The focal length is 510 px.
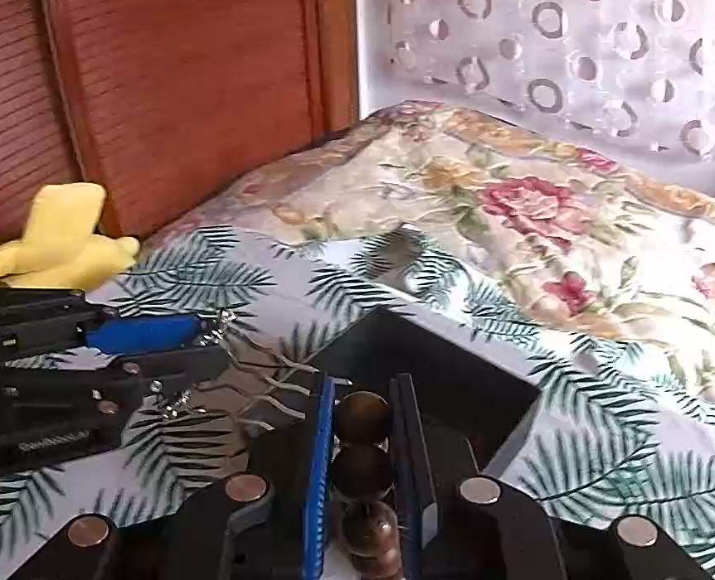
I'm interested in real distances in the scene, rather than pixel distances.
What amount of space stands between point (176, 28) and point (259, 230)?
48.5 cm

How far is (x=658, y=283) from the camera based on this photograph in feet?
2.857

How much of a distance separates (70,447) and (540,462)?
27.2cm

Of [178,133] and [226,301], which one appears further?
[178,133]

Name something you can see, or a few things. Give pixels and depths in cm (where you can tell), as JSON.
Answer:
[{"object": "dark wooden bead bracelet", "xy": [365, 469]}, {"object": "hair comb", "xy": [272, 394]}, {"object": "black box", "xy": [448, 369], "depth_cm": 32.4}, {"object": "yellow plush toy", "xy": [56, 245], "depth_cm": 64.6}]

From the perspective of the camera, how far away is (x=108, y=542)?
6.6cm

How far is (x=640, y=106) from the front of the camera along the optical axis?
168.2 cm

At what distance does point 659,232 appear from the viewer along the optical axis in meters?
1.011

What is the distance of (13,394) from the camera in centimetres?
15.5

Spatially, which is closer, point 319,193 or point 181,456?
point 181,456

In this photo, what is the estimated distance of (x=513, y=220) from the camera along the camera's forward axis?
1054 mm

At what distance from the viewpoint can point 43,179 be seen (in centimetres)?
84.9

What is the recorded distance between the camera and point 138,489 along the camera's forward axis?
0.303m

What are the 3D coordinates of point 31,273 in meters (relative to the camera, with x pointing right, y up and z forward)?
(-0.478, 0.018, 0.639)

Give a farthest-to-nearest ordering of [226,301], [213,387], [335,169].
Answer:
[335,169]
[226,301]
[213,387]

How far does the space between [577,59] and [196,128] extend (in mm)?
1494

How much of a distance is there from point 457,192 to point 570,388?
33.51 inches

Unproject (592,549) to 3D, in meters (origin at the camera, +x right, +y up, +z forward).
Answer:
(0.039, -0.044, 0.071)
